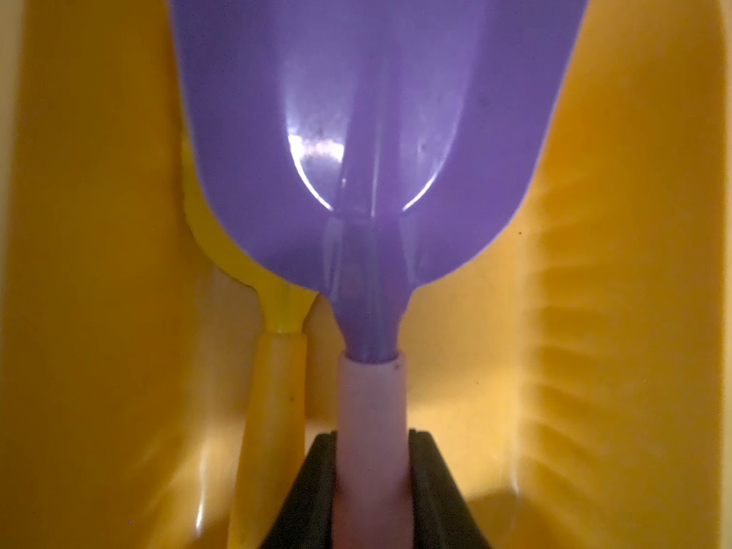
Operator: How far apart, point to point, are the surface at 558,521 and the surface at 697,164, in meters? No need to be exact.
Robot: 0.13
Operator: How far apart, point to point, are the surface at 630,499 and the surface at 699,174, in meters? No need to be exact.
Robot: 0.09
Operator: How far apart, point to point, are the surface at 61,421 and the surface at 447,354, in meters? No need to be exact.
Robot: 0.12
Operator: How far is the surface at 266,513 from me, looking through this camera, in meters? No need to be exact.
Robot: 0.09
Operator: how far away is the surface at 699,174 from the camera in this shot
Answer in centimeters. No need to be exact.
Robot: 8
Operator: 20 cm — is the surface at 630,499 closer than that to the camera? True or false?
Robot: True
